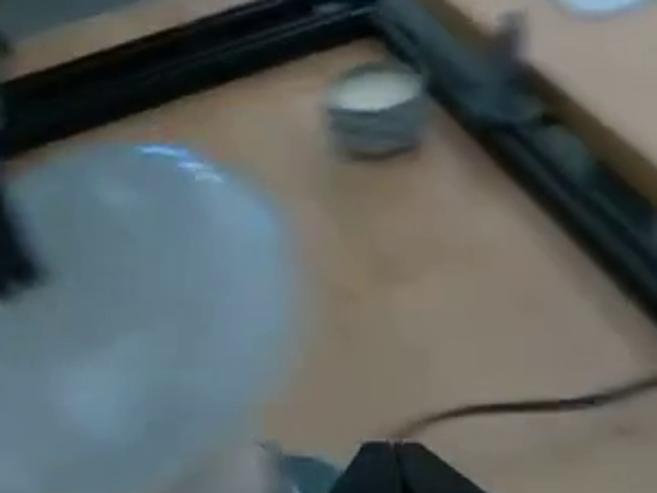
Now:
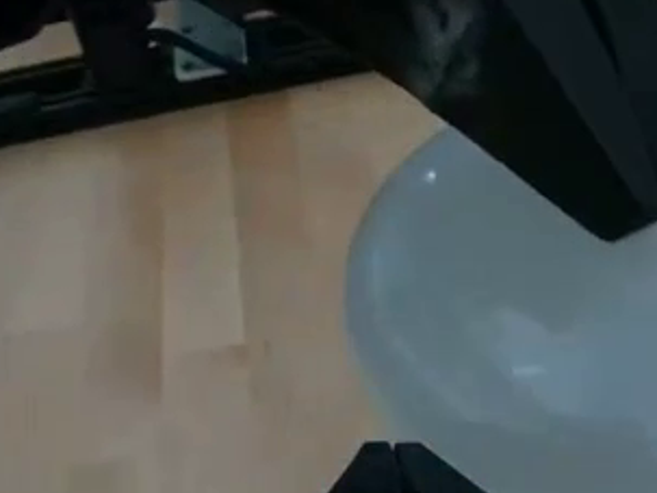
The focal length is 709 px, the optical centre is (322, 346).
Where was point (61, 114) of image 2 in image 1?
out of view
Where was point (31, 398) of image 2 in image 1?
out of view
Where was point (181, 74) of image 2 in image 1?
out of view
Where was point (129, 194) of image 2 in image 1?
out of view
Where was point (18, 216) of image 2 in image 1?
out of view
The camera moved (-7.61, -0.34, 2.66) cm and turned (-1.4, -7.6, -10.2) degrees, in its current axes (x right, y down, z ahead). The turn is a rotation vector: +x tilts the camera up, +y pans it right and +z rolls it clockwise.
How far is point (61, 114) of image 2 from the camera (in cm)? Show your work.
Match in image 1: out of view, so can't triangulate
Estimated depth ≈ 47.9 cm
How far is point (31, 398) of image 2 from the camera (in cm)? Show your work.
Match in image 1: out of view, so can't triangulate
Estimated depth ≈ 34.0 cm
